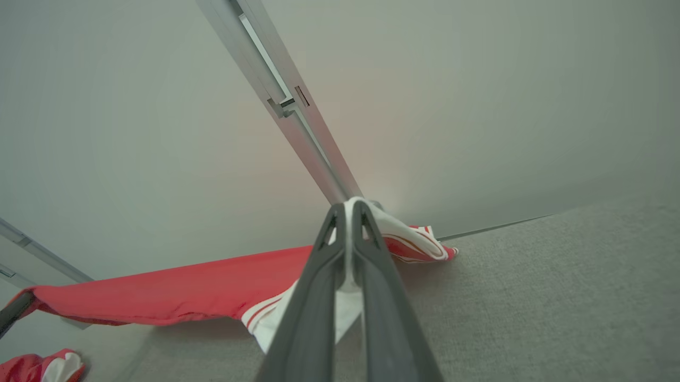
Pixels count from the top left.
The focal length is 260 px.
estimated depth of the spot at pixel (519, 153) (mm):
432
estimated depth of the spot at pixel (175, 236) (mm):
677
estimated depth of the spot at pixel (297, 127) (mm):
455
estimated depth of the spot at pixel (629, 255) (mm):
191
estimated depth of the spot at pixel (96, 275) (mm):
877
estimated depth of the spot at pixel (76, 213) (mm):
677
